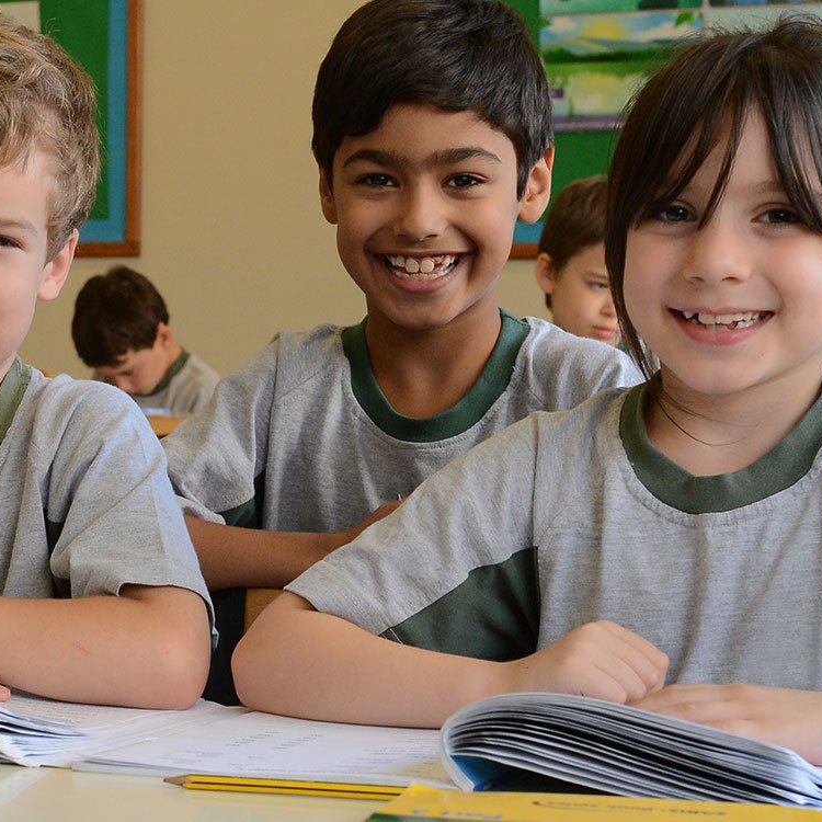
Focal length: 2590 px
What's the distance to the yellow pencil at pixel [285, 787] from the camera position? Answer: The range from the camera to the yellow pencil at pixel [285, 787] is 4.1 feet.
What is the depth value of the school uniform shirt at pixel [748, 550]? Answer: Measured from the camera, the school uniform shirt at pixel [748, 550] is 5.0 feet away.
